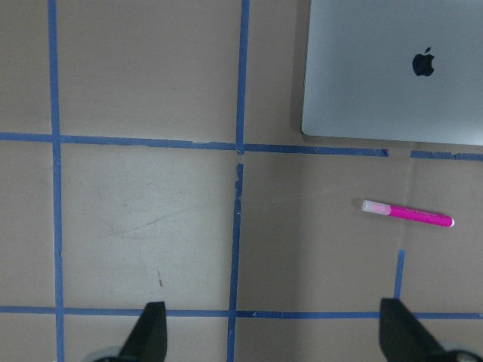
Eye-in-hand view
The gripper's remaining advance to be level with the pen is 32 centimetres.
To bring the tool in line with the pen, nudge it right.
